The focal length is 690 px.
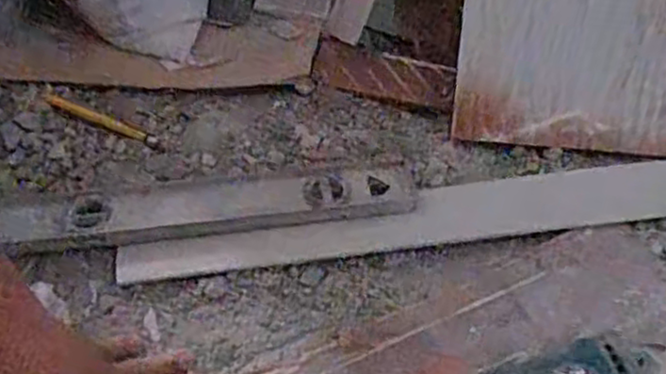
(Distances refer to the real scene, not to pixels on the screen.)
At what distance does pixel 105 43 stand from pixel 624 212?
1.895 ft

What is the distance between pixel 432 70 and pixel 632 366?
41.9cm

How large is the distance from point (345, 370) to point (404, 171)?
0.753ft

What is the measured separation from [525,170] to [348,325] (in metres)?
0.271

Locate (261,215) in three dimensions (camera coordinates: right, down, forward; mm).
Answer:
(-68, 27, 657)

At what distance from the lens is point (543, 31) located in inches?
31.27

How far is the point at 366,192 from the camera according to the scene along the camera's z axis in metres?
0.690

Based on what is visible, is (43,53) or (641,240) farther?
(43,53)

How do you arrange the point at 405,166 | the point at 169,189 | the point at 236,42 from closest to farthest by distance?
the point at 169,189
the point at 405,166
the point at 236,42

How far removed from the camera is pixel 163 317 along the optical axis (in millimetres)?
600

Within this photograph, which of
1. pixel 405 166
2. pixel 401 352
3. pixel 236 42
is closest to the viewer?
pixel 401 352

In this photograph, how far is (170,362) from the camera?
0.571m

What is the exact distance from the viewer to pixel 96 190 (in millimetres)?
641

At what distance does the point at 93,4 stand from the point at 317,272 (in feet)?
1.232

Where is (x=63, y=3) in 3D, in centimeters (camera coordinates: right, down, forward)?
(-28.4, -19.4, 73.1)

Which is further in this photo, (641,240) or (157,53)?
(157,53)

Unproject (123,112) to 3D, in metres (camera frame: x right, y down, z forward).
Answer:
(-0.224, -0.080, 0.741)

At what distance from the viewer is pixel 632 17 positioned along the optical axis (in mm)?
777

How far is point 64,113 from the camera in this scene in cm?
72.9

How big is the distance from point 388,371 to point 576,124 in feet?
1.150

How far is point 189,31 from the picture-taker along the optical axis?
2.628ft

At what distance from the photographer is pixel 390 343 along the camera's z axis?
596 millimetres

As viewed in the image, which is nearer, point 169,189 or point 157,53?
point 169,189
